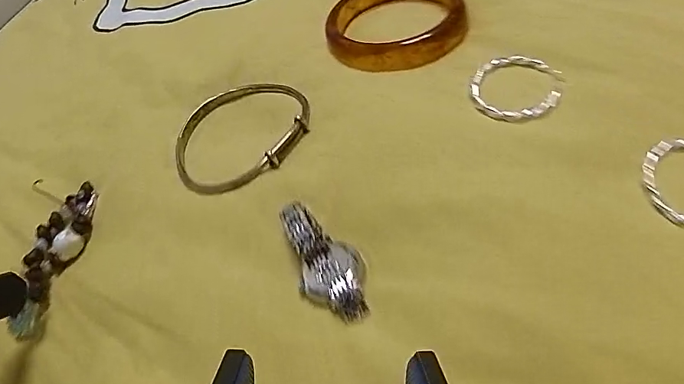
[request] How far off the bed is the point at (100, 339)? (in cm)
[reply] 0.0 cm.
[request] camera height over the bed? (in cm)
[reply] 13.6 cm.
